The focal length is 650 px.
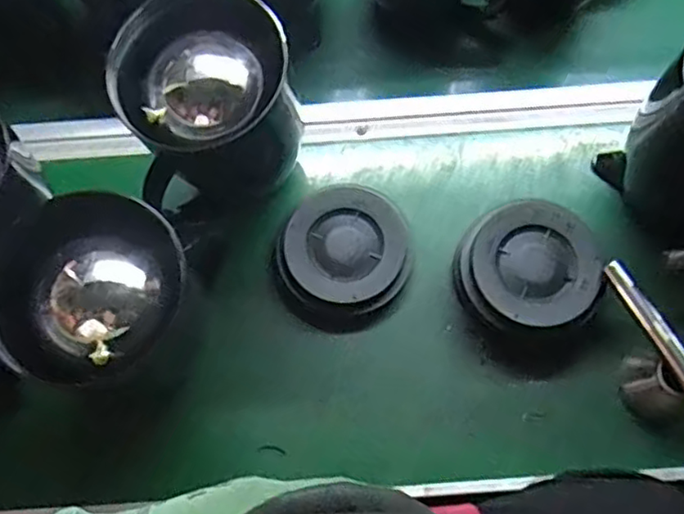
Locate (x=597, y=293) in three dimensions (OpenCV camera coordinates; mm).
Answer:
(215, 31, 550)

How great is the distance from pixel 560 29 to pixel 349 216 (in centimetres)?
29.2

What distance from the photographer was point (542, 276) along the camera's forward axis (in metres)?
0.557

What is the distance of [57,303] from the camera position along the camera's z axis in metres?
0.439

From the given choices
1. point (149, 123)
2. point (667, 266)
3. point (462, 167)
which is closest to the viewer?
point (149, 123)

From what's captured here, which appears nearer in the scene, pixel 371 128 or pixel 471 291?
pixel 471 291

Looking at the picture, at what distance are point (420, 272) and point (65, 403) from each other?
0.345 metres

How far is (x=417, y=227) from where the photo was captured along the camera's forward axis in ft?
2.026

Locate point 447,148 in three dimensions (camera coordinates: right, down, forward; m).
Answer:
(0.106, -0.108, 0.651)

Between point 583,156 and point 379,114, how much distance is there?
204 millimetres

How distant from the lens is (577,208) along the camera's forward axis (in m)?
0.616

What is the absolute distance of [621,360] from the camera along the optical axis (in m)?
0.573

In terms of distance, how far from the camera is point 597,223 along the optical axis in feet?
1.988

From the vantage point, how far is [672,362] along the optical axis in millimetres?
514

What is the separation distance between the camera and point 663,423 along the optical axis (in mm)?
556

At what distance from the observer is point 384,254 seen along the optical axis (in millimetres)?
586

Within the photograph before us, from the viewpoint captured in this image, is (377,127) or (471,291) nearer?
(471,291)

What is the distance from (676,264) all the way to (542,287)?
10.8cm

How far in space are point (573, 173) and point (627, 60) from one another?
195 millimetres

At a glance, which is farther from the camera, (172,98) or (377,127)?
(377,127)

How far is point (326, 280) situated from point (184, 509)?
0.303m

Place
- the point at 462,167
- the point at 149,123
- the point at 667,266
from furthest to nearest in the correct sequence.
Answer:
1. the point at 462,167
2. the point at 667,266
3. the point at 149,123

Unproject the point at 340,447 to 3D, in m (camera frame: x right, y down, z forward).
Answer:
(-0.001, 0.163, 0.560)
